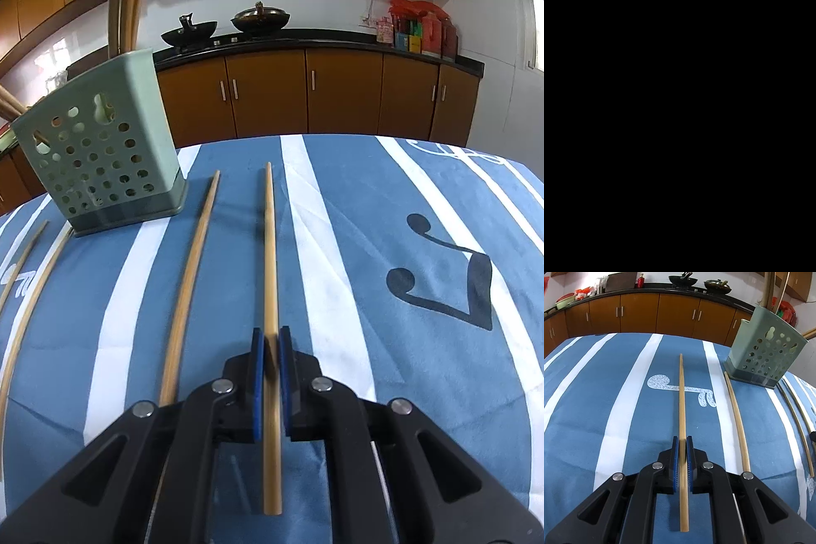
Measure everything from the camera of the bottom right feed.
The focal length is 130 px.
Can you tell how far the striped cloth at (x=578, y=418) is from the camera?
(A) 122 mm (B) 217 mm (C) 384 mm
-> (A)
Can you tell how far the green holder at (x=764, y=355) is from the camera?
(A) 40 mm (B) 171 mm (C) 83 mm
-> (B)
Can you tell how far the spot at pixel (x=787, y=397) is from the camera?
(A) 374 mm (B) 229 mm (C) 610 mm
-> (B)
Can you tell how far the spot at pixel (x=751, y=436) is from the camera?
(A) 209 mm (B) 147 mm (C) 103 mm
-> (B)
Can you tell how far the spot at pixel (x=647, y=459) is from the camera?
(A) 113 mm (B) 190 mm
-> (A)
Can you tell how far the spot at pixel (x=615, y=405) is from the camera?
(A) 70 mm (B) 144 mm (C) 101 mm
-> (B)
